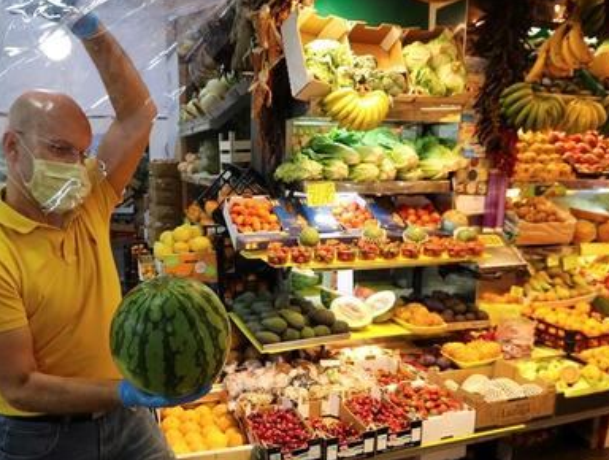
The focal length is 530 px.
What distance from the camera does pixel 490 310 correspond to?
381 centimetres

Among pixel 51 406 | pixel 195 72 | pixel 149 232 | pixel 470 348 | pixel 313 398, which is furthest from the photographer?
pixel 149 232

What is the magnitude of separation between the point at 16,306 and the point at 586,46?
361 cm

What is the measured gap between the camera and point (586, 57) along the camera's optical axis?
11.6ft

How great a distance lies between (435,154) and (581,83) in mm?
1379

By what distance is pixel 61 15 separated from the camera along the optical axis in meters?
1.31

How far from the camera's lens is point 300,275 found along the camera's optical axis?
384 cm

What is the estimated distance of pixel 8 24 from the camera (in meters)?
1.32

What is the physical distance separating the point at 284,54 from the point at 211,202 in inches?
46.2

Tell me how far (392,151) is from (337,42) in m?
0.80

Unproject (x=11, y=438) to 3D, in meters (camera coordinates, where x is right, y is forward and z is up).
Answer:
(-0.91, 1.61, -0.65)

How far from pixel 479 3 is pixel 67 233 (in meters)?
3.30

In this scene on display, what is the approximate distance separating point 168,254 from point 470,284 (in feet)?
7.07

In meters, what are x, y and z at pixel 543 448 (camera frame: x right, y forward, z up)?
(1.66, 3.57, -1.52)

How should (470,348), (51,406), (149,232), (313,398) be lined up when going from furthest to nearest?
(149,232)
(470,348)
(313,398)
(51,406)

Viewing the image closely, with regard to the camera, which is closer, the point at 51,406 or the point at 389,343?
the point at 51,406

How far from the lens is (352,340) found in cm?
333

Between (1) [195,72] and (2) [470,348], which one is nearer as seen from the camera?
(2) [470,348]

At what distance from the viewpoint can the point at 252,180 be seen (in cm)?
392

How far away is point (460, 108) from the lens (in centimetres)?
360

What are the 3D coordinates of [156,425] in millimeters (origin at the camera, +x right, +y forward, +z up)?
(-578, 2023, -765)

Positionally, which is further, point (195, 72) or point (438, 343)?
point (195, 72)

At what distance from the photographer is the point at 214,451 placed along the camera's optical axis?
2.42 metres
